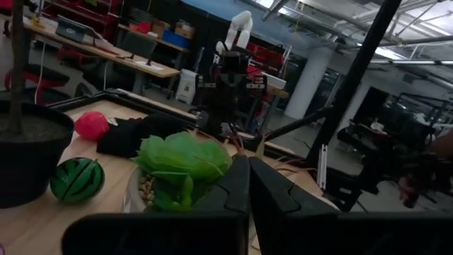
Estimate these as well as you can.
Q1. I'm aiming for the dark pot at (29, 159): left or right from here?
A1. It's left for the dark pot at (29, 159).

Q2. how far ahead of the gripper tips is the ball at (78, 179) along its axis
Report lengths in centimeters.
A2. I'd say 15.4 cm.

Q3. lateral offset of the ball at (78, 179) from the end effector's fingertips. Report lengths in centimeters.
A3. 20.2 cm left or so.

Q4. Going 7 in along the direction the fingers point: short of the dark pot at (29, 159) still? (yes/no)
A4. no

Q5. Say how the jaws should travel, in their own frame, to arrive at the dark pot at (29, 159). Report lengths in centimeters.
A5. Go 23.1 cm left, 6.1 cm down and 12.8 cm forward.

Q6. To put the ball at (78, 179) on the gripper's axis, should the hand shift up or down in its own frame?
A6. To aim directly at the ball at (78, 179), the end effector must shift, in its own frame, down.

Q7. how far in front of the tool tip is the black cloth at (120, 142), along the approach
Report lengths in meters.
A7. Roughly 0.331 m ahead of the tips.

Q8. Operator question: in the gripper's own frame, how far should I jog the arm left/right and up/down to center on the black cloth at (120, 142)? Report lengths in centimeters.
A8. Move 23.0 cm left and 12.6 cm down.

